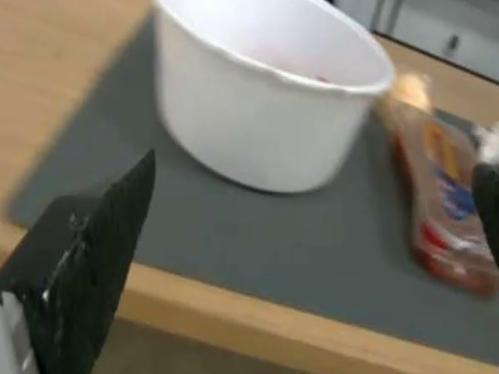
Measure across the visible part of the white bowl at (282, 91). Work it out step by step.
True size ≈ 17.8 cm
Opposite edges: (157, 29), (358, 130)
Size in the image = √((358 - 157)² + (130 - 29)²) = 225 px
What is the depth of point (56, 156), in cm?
30.6
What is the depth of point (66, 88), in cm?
37.4
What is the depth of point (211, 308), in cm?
26.2
